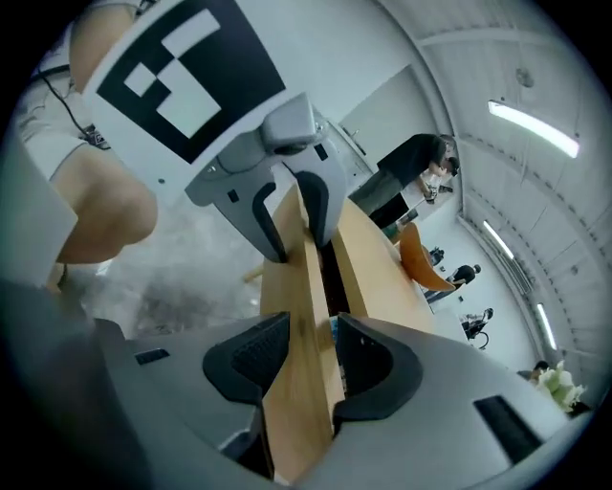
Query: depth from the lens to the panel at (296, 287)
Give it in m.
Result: I'd say 0.119 m.
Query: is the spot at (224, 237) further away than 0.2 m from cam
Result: yes
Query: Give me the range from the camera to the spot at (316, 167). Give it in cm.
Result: It's 9.6 cm away.
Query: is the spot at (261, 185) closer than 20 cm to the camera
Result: yes
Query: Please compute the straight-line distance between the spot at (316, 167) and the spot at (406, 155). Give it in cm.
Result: approx 148.3 cm
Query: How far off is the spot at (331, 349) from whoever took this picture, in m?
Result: It's roughly 0.098 m from the lens.
